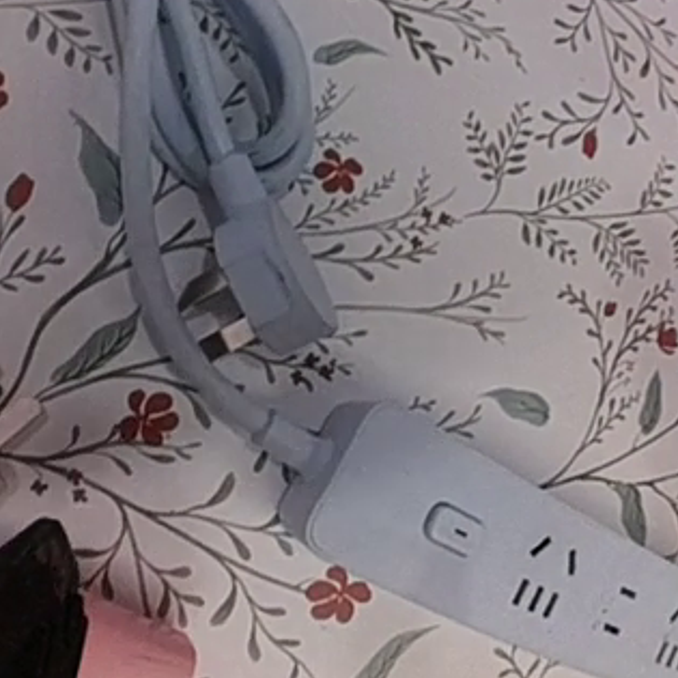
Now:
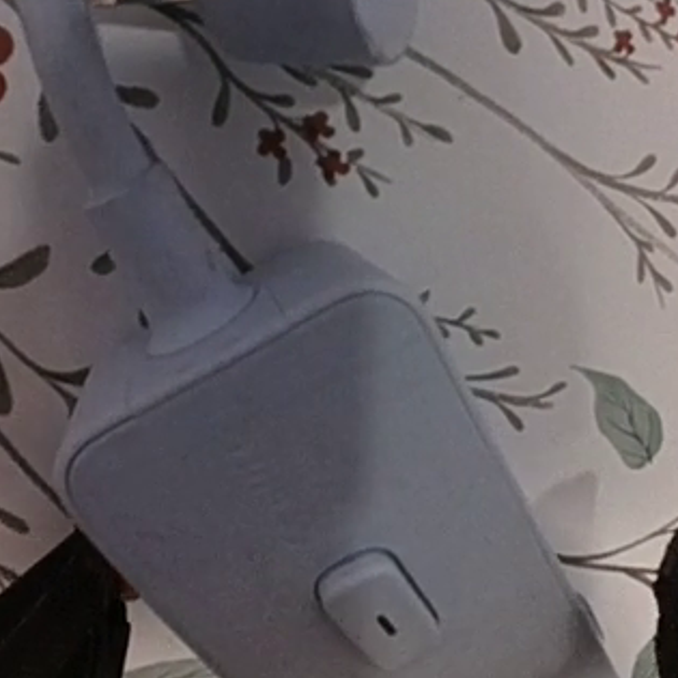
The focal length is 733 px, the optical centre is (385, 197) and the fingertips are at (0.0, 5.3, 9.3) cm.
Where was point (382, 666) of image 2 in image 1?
[469, 554]
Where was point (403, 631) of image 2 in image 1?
[470, 533]
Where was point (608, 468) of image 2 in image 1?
[528, 433]
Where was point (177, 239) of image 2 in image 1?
[296, 434]
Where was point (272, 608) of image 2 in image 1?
[412, 549]
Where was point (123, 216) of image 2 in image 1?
[264, 439]
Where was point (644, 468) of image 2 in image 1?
[547, 422]
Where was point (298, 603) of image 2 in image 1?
[420, 541]
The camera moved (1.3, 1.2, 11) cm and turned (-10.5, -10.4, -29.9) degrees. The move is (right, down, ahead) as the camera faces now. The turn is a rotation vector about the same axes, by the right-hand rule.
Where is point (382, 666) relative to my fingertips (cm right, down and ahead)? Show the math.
In image 1: (469, 554)
Lens distortion: significant, but it mostly cancels in the depth
Corrected for the turn = (469, 554) rotated by (10.5, 10.4, 29.9) degrees = (443, 436)
Disparity in y = 436 - 666 = -230 px
Pixels from centre = 436 - 197 = 239 px
Depth = (focal length * move down - pixels from centre * move ahead) / disparity = (733 * 1.2 - 239 * 11) / (-230) = (879.6 - 2629) / (-230) = -1749.4 / (-230) = 7.6 cm
Right of the camera: about 0.0 cm
Down from the camera: about 5.7 cm
Offset = (right, down, depth) - fingertips = (0.0, 5.7, 7.6) - (0.0, 5.3, 9.3) = (0.0, 0.4, -1.7) cm
Is that point where the fingertips would close? yes
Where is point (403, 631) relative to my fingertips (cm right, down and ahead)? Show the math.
In image 1: (470, 533)
Lens distortion: significant, but it mostly cancels in the depth
Corrected for the turn = (470, 533) rotated by (10.5, 10.4, 29.9) degrees = (453, 421)
Disparity in y = 421 - 631 = -210 px
Pixels from centre = 421 - 197 = 224 px
Depth = (focal length * move down - pixels from centre * move ahead) / disparity = (733 * 1.2 - 224 * 11) / (-210) = (879.6 - 2464) / (-210) = -1584.4 / (-210) = 7.5 cm
Right of the camera: about 0.2 cm
Down from the camera: about 5.1 cm
Offset = (right, down, depth) - fingertips = (0.2, 5.1, 7.5) - (0.0, 5.3, 9.3) = (0.2, -0.2, -1.8) cm
Is that point where the fingertips would close? yes
